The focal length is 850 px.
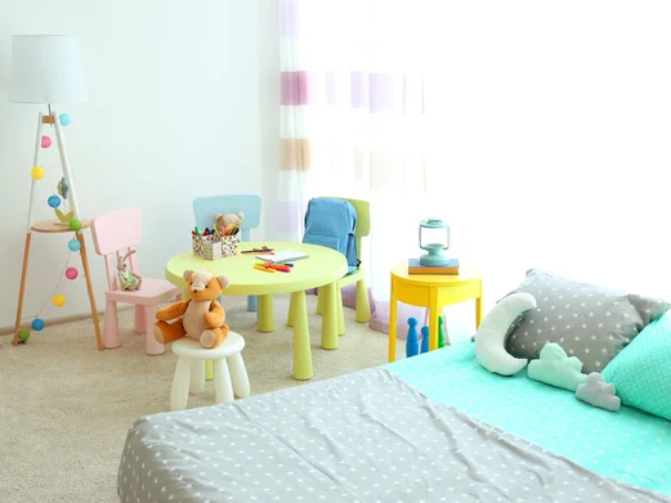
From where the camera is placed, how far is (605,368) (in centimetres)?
252

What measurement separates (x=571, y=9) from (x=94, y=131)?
252 cm

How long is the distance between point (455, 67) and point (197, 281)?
5.05 feet

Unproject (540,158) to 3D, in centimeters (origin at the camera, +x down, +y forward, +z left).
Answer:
(-38, 346, -83)

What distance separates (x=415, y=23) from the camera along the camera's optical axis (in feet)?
13.1

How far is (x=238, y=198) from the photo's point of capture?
4.56m

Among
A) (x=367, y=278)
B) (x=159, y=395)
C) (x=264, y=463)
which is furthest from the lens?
(x=367, y=278)

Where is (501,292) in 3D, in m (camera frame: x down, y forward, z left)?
(0.18, 3.70, -0.72)

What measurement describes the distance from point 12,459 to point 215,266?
114 centimetres

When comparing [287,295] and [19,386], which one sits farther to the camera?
[287,295]

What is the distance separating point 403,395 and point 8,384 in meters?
1.99

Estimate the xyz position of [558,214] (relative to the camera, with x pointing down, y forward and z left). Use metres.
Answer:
(-0.15, 3.42, -0.90)

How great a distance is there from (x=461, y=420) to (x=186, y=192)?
9.62 ft

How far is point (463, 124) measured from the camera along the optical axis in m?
3.83

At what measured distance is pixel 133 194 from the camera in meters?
4.67

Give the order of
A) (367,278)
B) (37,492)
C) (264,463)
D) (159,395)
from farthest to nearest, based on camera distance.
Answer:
(367,278) → (159,395) → (37,492) → (264,463)

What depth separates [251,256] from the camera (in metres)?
3.87

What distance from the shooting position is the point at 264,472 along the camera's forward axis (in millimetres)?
2039

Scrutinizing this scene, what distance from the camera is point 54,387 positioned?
11.8ft

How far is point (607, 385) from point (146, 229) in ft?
9.84

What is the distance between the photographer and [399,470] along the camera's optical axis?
2.05 meters

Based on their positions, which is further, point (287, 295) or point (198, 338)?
point (287, 295)

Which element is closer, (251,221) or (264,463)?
(264,463)
